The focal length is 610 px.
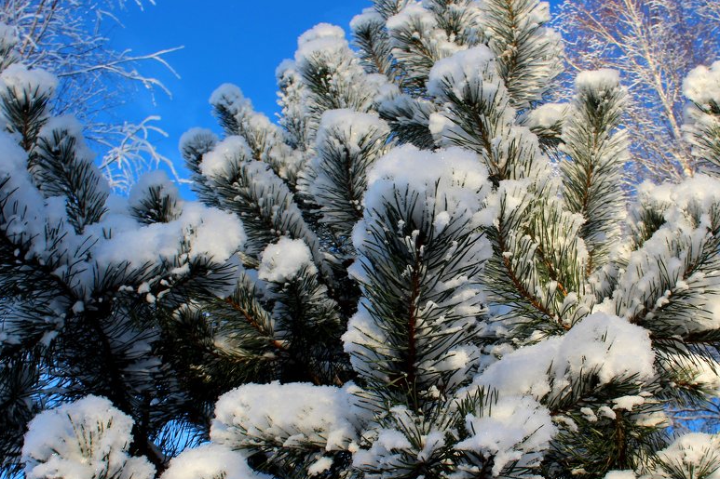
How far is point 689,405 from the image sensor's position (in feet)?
5.31

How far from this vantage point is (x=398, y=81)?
271 cm

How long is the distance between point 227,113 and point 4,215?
5.00ft

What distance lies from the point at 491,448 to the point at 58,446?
0.51 metres

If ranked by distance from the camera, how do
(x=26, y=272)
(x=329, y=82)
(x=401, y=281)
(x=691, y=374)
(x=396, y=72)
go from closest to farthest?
(x=401, y=281), (x=26, y=272), (x=691, y=374), (x=329, y=82), (x=396, y=72)

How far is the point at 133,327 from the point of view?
4.69 feet

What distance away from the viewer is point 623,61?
9.11m

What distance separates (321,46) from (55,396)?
1.39 m

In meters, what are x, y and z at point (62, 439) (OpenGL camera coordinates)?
(-0.35, -0.24, -0.77)

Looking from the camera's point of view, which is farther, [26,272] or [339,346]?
[339,346]

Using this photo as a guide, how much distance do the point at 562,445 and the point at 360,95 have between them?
155 cm

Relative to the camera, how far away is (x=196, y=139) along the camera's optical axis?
2419 millimetres

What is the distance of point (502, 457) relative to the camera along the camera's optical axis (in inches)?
26.7

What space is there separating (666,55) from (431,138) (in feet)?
27.8

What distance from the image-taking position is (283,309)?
1.71 m

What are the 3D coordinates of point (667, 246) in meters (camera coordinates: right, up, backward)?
(0.53, -0.01, -0.99)

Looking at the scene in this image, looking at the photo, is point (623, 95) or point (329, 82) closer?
point (623, 95)

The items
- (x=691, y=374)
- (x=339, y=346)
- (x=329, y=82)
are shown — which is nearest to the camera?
(x=691, y=374)

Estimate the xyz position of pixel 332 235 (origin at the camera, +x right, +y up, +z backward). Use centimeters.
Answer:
(-9, 1, -215)

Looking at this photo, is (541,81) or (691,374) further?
(541,81)

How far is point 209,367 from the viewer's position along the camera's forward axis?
173 cm

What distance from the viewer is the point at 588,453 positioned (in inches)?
48.2

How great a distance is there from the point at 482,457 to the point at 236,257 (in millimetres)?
877
